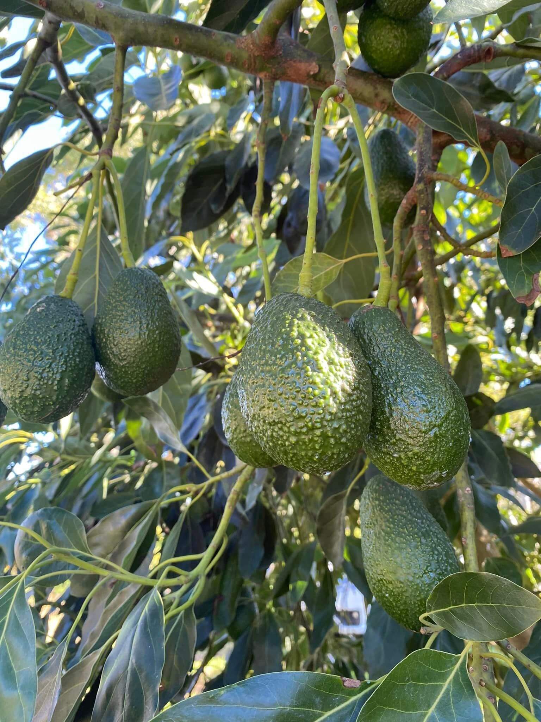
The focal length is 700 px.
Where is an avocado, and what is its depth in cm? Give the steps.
Position in the image: (410, 405)
Endpoints: (375, 307), (439, 484)
Span in pixels = √((439 - 375)² + (484 - 307)²) = 188 px
Physical span ≈ 9.2 cm
Distance from the camera = focal length · physical span / span in pixels = 700 · 9.2 / 188 = 34.3 cm
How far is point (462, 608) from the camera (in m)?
0.323
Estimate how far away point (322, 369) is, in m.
0.313
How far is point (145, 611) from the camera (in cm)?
39.8
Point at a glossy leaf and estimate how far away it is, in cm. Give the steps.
Position in the image: (437, 105)
Endpoints: (398, 79), (478, 136)
Span in pixels = √((478 - 398)² + (136 - 79)²) = 98 px
Physical span ≈ 5.6 cm
Distance from the camera = focal length · physical span / span in pixels = 700 · 5.6 / 98 = 40.0 cm
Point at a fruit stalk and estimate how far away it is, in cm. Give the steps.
Position in the image: (260, 184)
Endpoints: (265, 299), (267, 80)
Span in pixels = √((267 - 265)² + (299 - 80)²) = 219 px
Physical span ≈ 14.2 cm
Distance from the camera = focal length · physical span / span in pixels = 700 · 14.2 / 219 = 45.4 cm
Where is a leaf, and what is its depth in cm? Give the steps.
Position in the image: (353, 245)
Endpoints: (349, 314), (359, 167)
Span in pixels = √((359 - 349)² + (314 - 167)²) = 147 px
Physical span ≈ 11.9 cm
Distance from the camera = focal length · physical span / span in pixels = 700 · 11.9 / 147 = 56.7 cm
